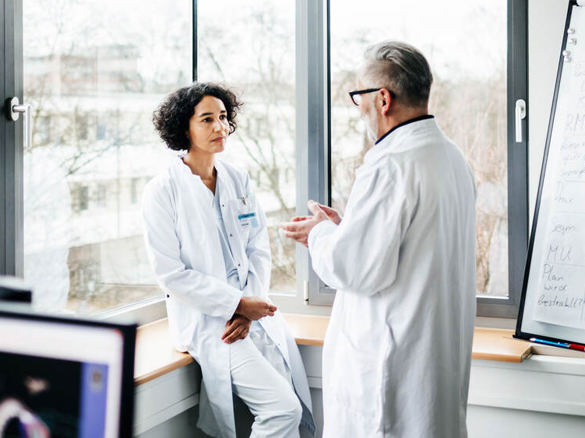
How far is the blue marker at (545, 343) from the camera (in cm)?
213.7
